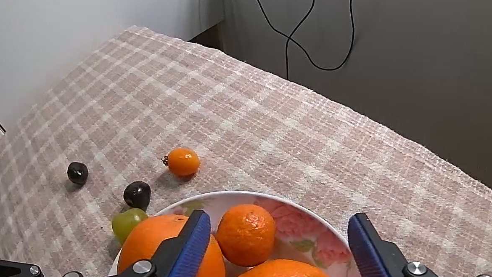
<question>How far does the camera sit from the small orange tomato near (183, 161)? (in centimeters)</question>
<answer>That's 22 centimeters.</answer>
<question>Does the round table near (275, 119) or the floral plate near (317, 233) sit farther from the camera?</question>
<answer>The round table is farther.</answer>
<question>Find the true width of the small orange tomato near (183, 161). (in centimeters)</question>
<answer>3 centimeters, roughly.</answer>
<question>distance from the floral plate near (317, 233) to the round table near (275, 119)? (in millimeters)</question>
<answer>I'd say 136 millimeters.</answer>
